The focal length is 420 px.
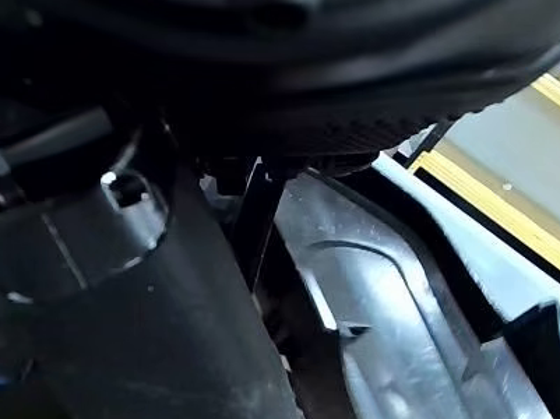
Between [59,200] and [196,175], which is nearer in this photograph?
[59,200]

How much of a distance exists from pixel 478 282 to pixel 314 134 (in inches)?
2.91

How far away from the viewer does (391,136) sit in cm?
7.2

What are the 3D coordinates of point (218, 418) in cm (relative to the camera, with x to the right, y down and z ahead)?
(-0.9, 3.1, 5.8)

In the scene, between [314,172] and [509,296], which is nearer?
[314,172]

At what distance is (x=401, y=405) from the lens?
0.273 ft

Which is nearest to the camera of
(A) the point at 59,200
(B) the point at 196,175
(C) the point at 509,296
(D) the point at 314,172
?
(A) the point at 59,200

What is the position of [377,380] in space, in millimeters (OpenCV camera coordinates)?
(20, 35, 84)

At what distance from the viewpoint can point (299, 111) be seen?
63 millimetres

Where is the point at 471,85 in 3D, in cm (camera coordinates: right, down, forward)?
(2.7, -1.7, 6.5)

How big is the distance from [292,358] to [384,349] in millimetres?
21

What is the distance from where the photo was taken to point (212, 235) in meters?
0.062

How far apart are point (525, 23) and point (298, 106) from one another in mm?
31

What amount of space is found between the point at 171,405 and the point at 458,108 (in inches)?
2.43

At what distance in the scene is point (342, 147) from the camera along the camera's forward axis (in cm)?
7.3

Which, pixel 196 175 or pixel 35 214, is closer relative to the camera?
pixel 35 214

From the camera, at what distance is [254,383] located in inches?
2.40

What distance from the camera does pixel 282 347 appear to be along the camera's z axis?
0.107 meters

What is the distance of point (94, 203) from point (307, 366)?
5.2 cm

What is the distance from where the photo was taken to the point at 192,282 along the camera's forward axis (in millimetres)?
56

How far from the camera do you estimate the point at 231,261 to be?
0.064 meters

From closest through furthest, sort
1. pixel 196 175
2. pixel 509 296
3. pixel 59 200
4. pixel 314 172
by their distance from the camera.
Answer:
pixel 59 200 → pixel 196 175 → pixel 314 172 → pixel 509 296

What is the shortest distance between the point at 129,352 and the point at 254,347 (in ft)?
0.062
